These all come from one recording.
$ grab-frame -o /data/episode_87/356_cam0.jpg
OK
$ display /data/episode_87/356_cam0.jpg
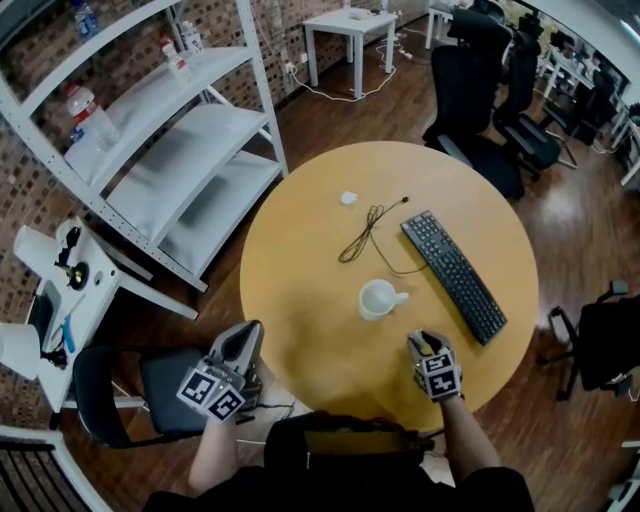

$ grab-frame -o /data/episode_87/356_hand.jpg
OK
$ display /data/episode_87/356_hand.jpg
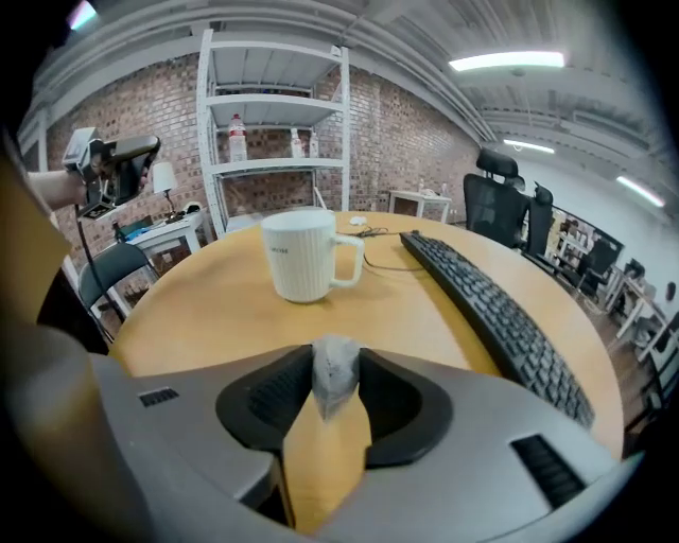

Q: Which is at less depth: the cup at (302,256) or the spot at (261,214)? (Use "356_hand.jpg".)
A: cup at (302,256)
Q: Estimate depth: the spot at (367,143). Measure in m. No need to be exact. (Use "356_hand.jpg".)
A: 1.5
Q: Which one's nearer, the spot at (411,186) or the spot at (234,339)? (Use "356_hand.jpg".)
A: spot at (234,339)
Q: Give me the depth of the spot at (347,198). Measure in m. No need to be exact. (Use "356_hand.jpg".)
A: 1.2
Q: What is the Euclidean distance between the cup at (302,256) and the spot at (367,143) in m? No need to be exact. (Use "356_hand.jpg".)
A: 2.0
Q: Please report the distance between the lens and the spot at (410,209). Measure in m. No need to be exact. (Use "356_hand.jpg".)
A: 2.3
